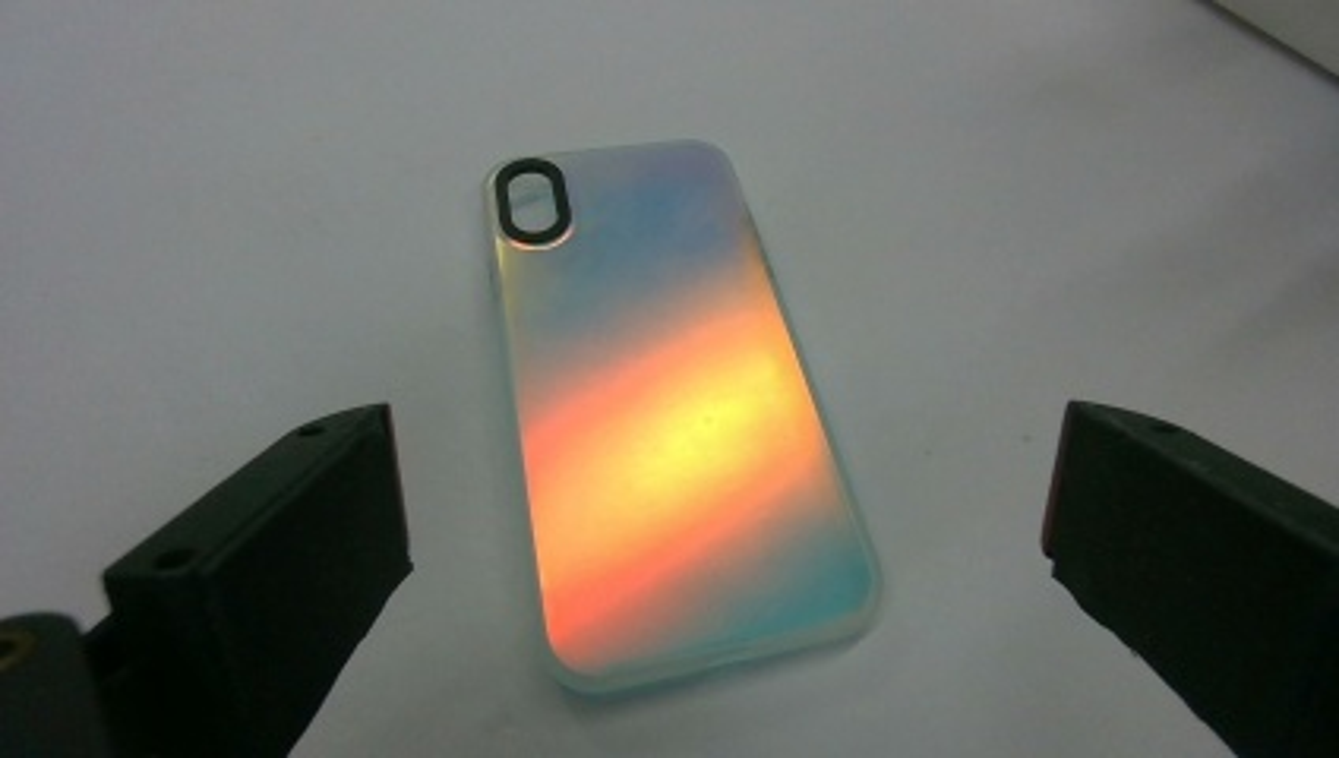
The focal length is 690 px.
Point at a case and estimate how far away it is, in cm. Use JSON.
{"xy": [680, 427], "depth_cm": 17.1}
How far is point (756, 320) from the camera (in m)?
0.190
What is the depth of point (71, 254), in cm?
17.8
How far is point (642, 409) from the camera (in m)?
0.172
